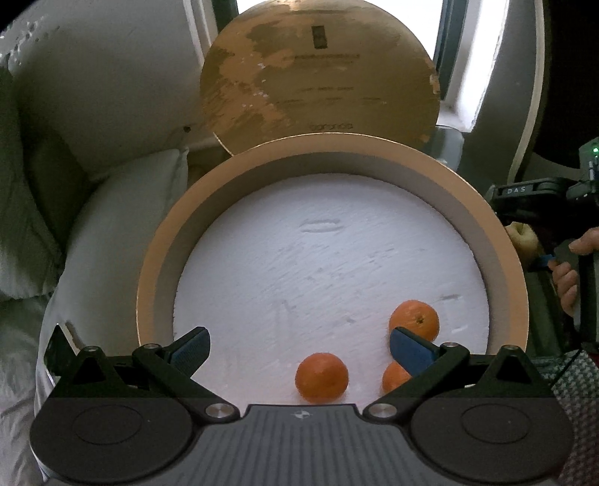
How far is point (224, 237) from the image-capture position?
1.057ft

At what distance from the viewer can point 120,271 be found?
0.303 metres

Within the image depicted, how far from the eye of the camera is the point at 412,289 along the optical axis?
0.277 m

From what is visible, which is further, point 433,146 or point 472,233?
point 433,146

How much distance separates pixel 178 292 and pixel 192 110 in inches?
13.04

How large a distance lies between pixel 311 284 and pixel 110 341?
25.0 cm

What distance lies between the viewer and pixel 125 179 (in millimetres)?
386

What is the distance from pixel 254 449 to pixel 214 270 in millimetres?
274

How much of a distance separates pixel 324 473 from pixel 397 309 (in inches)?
8.49

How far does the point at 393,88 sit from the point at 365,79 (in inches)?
1.70

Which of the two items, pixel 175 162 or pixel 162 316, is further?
pixel 175 162

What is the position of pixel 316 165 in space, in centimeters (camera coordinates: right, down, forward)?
(1.5, -12.4, 35.0)

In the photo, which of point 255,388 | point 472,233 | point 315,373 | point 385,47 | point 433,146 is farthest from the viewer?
point 433,146

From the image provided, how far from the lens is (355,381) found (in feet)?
0.768

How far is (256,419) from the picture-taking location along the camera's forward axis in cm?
5.5

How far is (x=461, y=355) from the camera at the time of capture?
8.3cm

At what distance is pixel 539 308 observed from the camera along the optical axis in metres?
0.287

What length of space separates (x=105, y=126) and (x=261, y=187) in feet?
1.212

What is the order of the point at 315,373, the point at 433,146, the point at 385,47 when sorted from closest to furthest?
1. the point at 315,373
2. the point at 385,47
3. the point at 433,146

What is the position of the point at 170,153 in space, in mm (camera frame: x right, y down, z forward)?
(-226, -178, 404)

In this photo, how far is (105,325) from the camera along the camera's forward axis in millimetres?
271

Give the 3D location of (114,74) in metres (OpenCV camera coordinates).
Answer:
(-0.323, -0.315, 0.309)

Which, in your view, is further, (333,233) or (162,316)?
(333,233)
